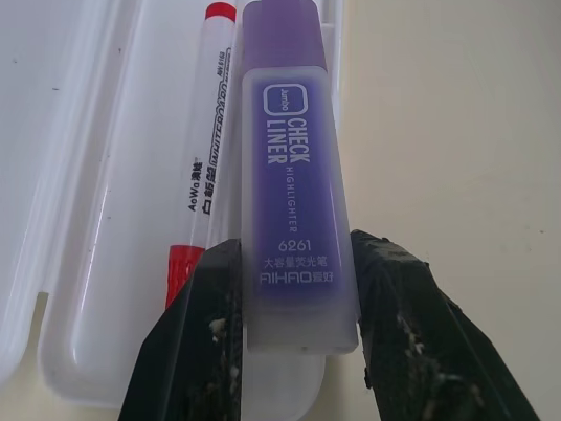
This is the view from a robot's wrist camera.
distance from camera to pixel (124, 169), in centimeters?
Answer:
Somewhere near 16.9cm.
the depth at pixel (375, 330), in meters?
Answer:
It's about 0.078m away.
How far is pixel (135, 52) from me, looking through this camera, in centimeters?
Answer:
It's 18.6cm away.
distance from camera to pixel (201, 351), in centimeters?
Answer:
Depth: 6.2cm.
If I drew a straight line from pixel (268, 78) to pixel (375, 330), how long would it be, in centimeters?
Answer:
Close to 7.5cm.
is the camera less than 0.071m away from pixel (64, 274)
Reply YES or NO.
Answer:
NO
